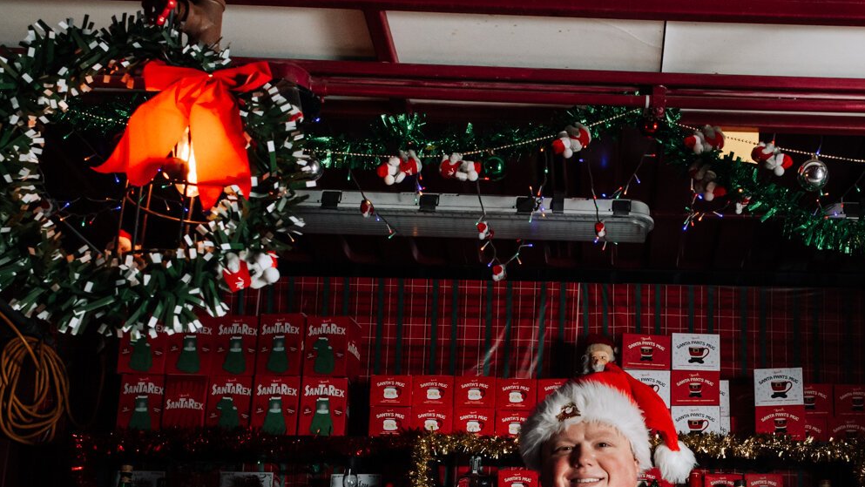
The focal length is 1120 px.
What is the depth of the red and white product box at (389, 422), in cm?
495.3
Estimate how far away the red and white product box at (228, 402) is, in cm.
496.9
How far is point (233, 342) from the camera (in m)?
5.05
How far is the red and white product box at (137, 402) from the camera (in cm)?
494.9
